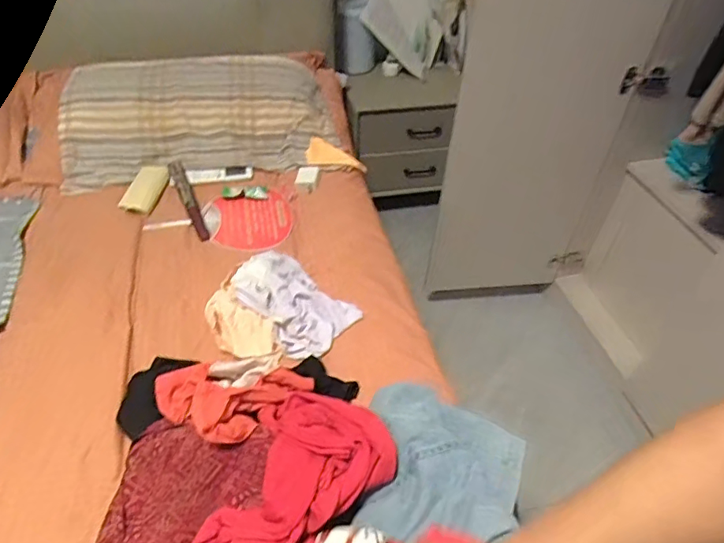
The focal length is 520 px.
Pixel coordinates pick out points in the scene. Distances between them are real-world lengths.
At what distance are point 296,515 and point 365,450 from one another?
11.5 cm

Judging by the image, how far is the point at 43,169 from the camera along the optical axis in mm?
1264

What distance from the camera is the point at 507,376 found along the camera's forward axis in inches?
61.06

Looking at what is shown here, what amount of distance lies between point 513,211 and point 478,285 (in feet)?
0.864

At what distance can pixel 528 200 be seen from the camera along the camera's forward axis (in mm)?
1572

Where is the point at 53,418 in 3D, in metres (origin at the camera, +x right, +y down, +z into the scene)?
(-0.477, 0.227, 0.799)

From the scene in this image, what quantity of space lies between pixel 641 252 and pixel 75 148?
1.587m

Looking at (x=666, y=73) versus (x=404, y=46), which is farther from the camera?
(x=404, y=46)

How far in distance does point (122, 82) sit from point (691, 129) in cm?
137.9

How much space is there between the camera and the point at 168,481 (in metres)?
0.607

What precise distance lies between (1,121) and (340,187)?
92.2 centimetres

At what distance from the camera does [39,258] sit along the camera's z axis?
3.486 feet

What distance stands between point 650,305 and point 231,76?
1388 millimetres

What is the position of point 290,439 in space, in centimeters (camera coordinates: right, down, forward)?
(-8.8, 20.7, 64.0)

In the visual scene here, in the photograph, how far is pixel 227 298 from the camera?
93.9 centimetres

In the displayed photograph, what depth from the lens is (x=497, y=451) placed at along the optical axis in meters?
0.738

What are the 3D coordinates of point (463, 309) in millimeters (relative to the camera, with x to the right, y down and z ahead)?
(332, 125, 1696)

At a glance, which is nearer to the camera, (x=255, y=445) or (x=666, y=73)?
(x=255, y=445)

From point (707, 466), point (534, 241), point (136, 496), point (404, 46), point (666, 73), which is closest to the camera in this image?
point (707, 466)

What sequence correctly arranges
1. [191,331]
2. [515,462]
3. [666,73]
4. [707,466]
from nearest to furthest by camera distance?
[707,466]
[515,462]
[191,331]
[666,73]

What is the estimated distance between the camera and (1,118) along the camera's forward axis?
54.74 inches

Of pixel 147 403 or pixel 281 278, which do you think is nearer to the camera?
pixel 147 403

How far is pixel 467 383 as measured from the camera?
1.563 metres
